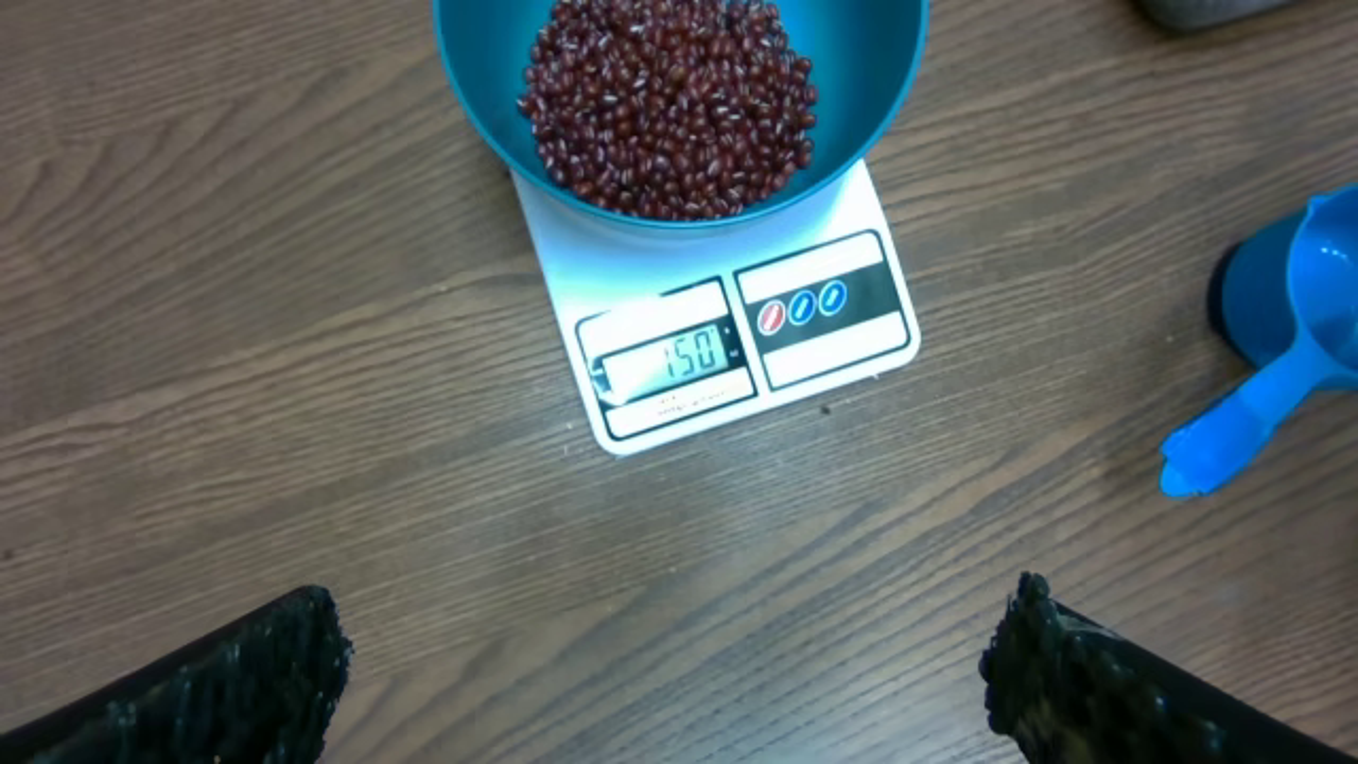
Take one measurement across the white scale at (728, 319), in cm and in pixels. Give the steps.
Actual span ≈ 15.1 cm
Opposite edges: (559, 319), (885, 219)
Apparent span = sqrt((885 - 559)^2 + (319 - 219)^2) = 341 px
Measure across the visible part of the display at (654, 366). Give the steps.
Actual span ≈ 5.2 cm
Opposite edges: (610, 382), (723, 344)
Apparent span = sqrt((723 - 610)^2 + (382 - 344)^2) = 119 px
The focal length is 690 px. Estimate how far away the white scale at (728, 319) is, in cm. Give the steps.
Distance from the camera = focal length * actual span / apparent span = 690 * 15.1 / 341 = 30.6 cm
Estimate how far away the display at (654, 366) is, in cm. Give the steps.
Distance from the camera = focal length * actual span / apparent span = 690 * 5.2 / 119 = 30.2 cm
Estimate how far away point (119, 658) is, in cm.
30.3
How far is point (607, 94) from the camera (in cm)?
26.9
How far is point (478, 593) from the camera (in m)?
0.309
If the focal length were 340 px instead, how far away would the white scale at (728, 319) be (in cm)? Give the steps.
Distance from the camera = focal length * actual span / apparent span = 340 * 15.1 / 341 = 15.1 cm
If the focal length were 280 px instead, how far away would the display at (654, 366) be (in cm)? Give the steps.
Distance from the camera = focal length * actual span / apparent span = 280 * 5.2 / 119 = 12.2 cm
